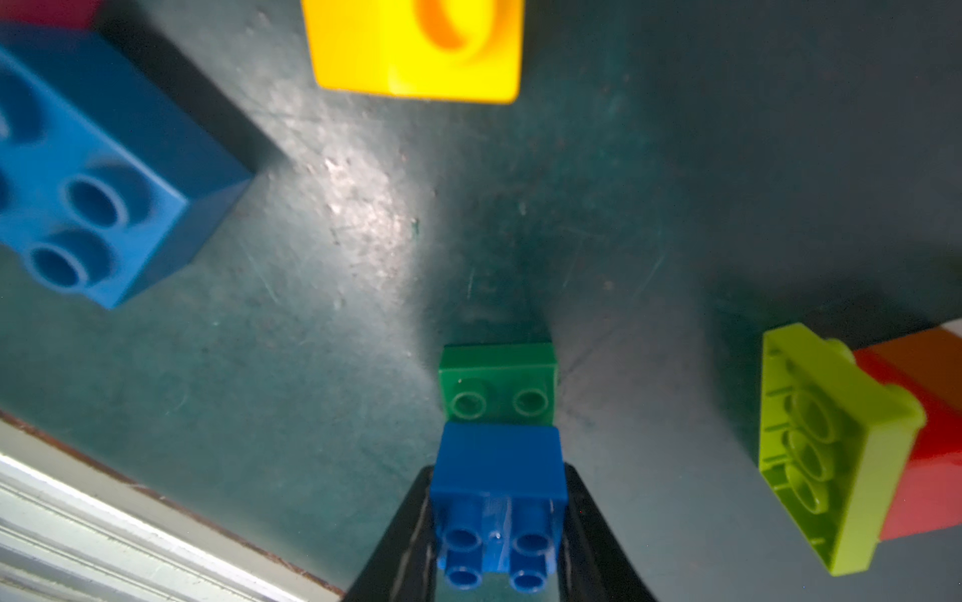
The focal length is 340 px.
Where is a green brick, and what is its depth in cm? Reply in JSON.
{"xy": [497, 384], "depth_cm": 8.9}
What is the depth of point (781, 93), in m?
0.068
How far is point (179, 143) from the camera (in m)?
0.062
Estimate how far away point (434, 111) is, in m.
0.069
